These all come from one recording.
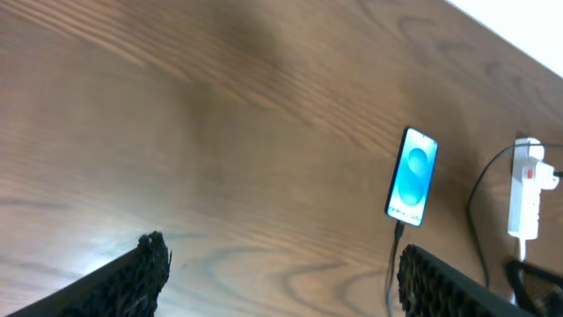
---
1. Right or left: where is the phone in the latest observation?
Right
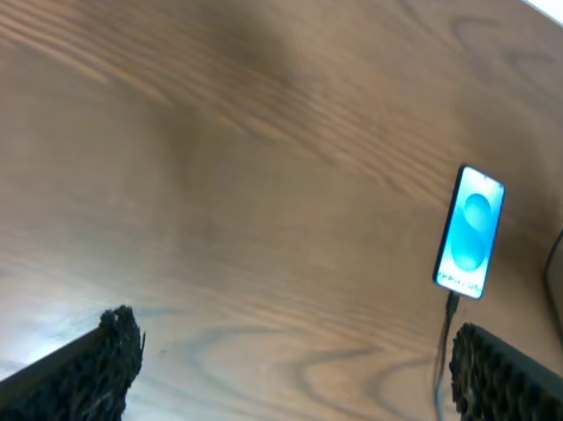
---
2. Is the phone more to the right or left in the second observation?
Right
